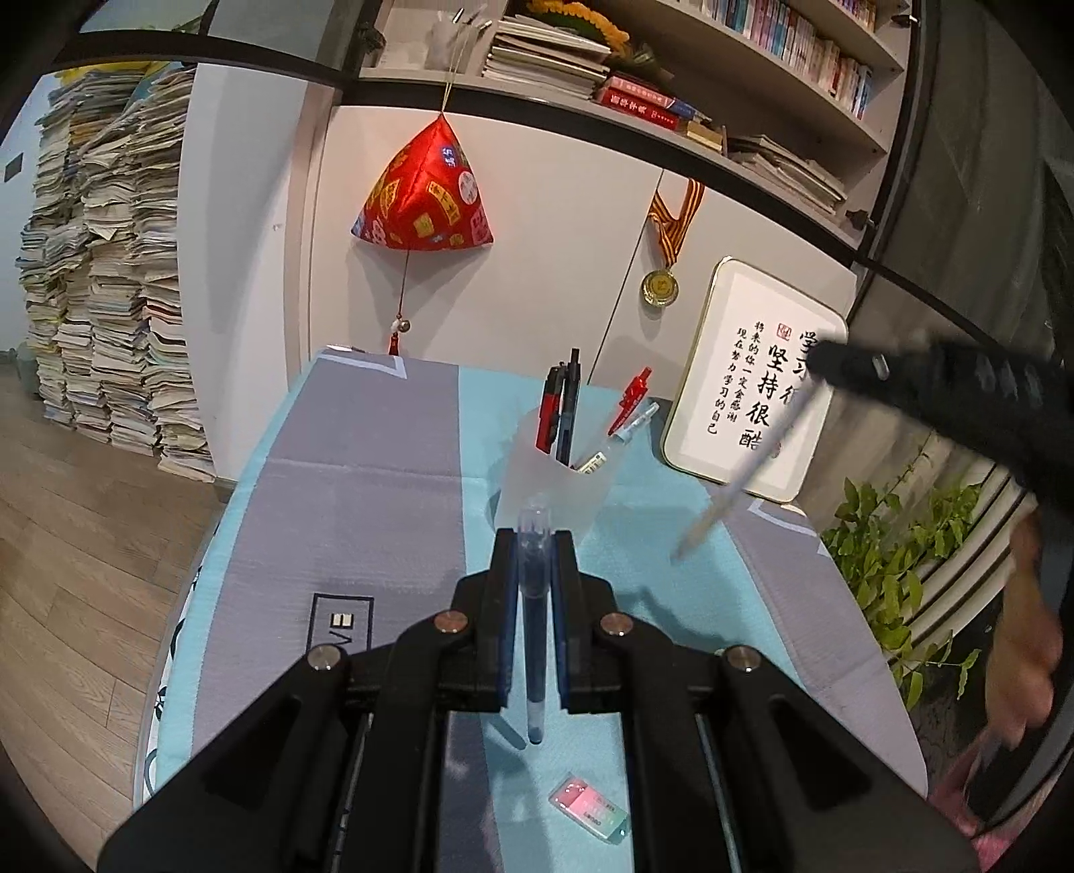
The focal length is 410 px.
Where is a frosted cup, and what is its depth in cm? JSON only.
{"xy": [572, 495], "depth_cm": 24.9}
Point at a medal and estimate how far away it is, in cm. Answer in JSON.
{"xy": [658, 286], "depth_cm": 63.8}
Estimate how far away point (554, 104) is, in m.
0.46
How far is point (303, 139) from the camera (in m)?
0.40
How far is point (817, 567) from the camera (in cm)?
35.6
